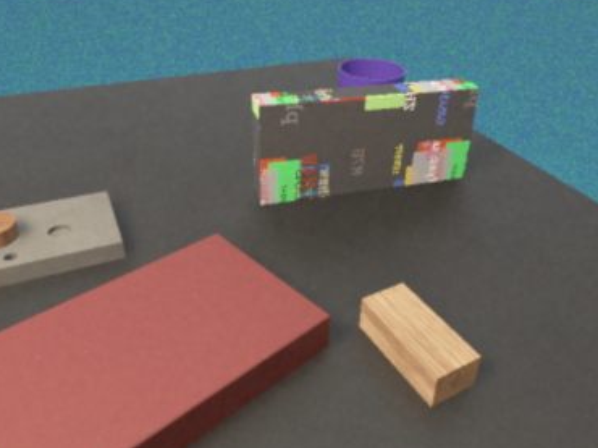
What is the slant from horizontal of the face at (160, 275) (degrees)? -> 0
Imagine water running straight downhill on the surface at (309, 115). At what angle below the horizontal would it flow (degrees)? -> 90
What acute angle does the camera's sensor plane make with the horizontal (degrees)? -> 56
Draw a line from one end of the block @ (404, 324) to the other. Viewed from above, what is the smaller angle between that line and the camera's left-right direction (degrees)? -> 62
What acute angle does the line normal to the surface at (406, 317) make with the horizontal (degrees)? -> 90
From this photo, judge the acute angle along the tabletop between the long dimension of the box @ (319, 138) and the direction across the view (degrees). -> 16
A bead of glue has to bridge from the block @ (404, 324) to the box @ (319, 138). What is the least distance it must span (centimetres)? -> 15
